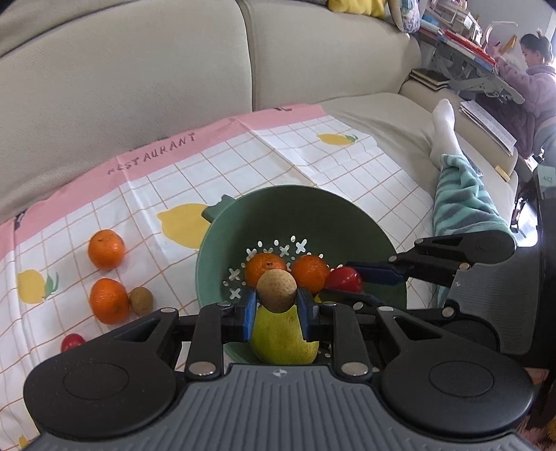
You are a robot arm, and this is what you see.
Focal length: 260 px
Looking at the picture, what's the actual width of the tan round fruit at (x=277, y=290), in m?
0.023m.
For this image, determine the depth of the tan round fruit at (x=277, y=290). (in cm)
14.0cm.
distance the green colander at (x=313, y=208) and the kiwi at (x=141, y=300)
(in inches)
8.1in.
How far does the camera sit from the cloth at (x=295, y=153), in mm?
434mm.
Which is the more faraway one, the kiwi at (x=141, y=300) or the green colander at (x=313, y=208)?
The green colander.
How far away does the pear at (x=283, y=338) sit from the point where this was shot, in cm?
20.2cm.
